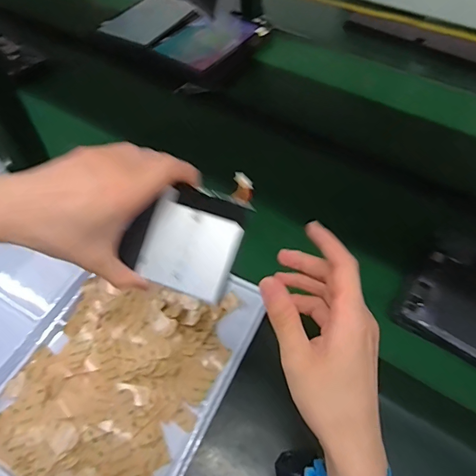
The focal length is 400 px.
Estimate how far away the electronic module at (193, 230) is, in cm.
35.3
